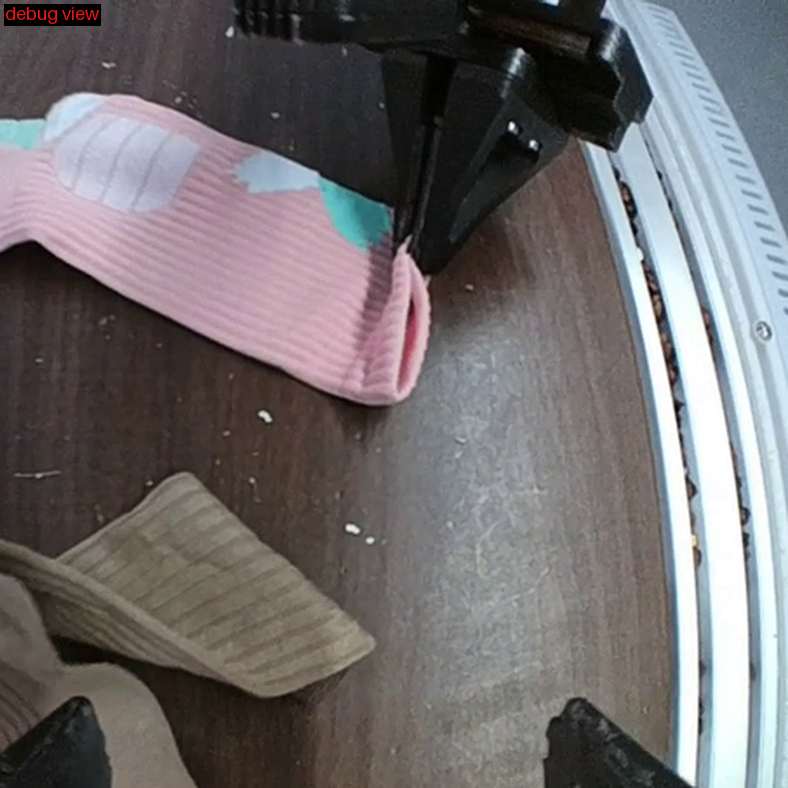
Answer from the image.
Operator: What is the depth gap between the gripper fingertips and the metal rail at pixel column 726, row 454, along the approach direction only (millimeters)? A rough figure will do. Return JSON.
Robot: {"estimate_mm": 131}
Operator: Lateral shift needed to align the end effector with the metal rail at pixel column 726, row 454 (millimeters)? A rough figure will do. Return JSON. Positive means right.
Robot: {"right_mm": 175}
